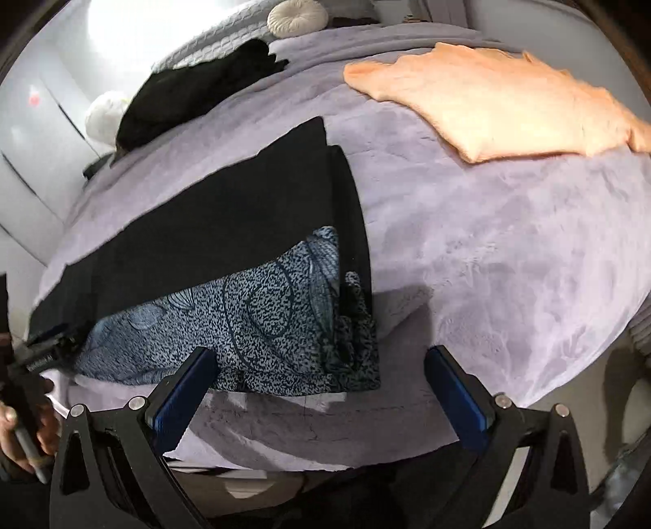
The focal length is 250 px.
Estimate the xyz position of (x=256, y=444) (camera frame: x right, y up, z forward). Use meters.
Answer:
(-0.034, -0.089, 0.109)

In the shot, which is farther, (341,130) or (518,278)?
(341,130)

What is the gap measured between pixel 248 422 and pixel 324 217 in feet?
0.360

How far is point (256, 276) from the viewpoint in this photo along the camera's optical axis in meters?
0.120

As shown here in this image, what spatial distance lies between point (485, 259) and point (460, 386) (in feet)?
0.213

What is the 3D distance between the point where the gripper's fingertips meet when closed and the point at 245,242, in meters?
0.069

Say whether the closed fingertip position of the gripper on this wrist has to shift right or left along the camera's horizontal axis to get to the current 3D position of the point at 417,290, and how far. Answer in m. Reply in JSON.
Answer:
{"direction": "right", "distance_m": 0.044}

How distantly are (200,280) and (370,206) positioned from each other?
108 millimetres

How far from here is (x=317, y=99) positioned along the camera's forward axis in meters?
0.262

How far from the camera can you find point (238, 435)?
11.2 centimetres

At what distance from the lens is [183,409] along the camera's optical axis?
73 mm

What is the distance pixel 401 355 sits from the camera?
10.4 centimetres

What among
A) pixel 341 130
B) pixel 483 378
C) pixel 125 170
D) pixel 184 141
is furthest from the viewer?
pixel 125 170

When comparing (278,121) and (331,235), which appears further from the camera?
(278,121)

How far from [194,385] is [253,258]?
0.069 metres

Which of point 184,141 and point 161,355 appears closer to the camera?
point 161,355

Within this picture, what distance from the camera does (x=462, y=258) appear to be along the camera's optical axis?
0.108m

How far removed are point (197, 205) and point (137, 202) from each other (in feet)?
0.754

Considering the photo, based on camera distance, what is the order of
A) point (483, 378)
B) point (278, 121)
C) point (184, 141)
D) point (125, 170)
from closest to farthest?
1. point (483, 378)
2. point (278, 121)
3. point (184, 141)
4. point (125, 170)

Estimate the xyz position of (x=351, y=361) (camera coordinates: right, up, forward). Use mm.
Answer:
(11, -30, 84)

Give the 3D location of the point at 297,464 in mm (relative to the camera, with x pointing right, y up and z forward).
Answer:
(-12, -96, 102)

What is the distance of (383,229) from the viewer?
0.430ft

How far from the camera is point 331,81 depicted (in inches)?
11.18

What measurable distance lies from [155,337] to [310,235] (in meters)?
0.115

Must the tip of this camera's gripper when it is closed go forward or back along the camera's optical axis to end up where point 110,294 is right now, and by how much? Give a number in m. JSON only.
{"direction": "forward", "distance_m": 0.035}

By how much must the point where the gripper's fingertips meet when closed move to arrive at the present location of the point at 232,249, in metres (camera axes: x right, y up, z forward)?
(-0.051, 0.052, 0.005)

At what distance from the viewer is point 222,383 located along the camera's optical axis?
0.358ft
